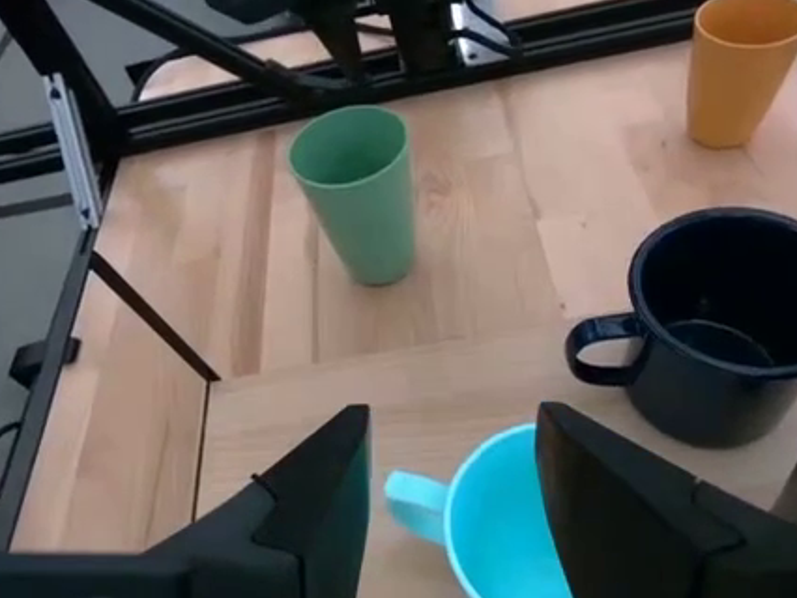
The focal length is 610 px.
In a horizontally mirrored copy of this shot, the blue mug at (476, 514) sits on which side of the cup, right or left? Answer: left
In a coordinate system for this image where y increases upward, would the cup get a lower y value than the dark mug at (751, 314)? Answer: no
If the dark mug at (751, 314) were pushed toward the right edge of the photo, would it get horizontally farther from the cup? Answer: yes
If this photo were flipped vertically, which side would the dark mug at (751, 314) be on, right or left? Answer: right
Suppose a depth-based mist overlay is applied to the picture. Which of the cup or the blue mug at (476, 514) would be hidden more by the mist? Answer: the cup
